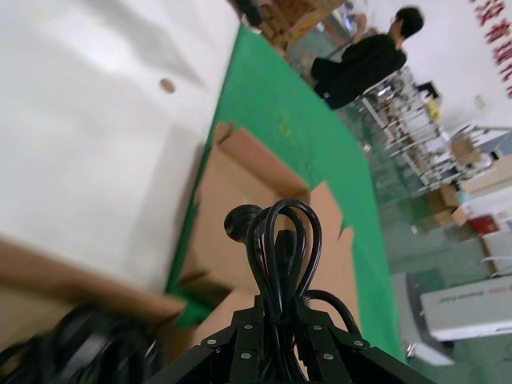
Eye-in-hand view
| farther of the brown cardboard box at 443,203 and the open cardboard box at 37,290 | the brown cardboard box |
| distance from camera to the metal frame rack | 455.8 centimetres |
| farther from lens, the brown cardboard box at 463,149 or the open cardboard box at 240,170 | the brown cardboard box |
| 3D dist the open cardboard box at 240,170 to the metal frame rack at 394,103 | 469.6 centimetres |
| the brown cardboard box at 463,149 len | 41.9 centimetres |
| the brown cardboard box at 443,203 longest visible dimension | 57.4 centimetres |
